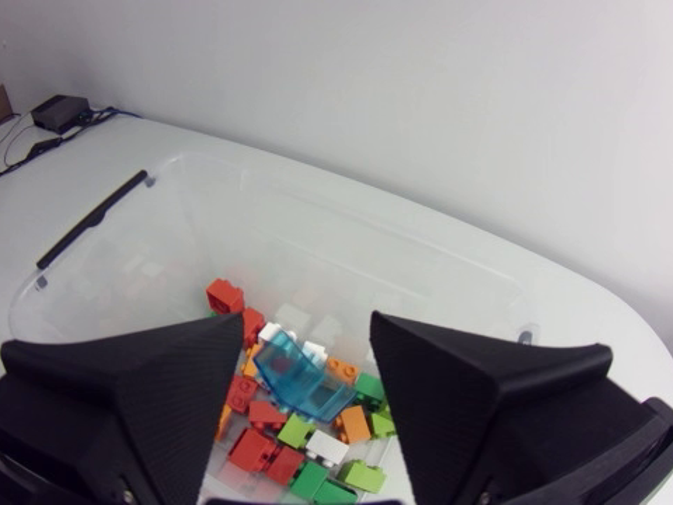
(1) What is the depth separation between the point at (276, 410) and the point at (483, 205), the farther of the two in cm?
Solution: 22.1
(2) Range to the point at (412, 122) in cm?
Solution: 42.0
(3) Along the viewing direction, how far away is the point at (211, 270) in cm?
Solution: 29.7
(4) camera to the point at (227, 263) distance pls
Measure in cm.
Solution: 27.7
